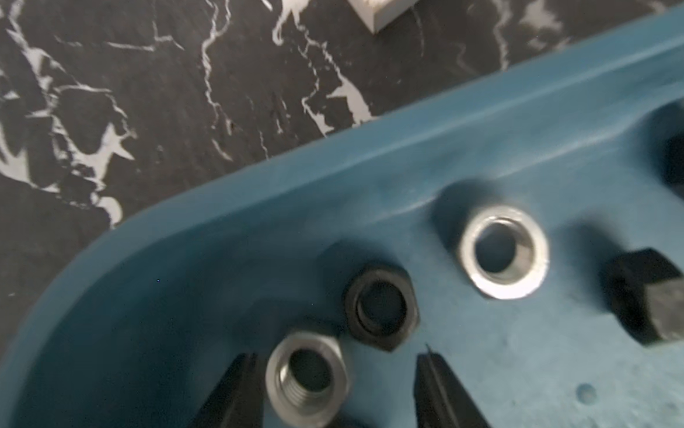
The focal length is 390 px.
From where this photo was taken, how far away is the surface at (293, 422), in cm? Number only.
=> 12.1
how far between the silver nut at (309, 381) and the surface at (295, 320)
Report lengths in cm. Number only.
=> 1.7
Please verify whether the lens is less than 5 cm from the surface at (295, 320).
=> No
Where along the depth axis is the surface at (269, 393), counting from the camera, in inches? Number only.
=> 4.8
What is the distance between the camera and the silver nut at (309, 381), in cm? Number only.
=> 12.9
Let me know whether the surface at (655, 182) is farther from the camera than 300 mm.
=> No
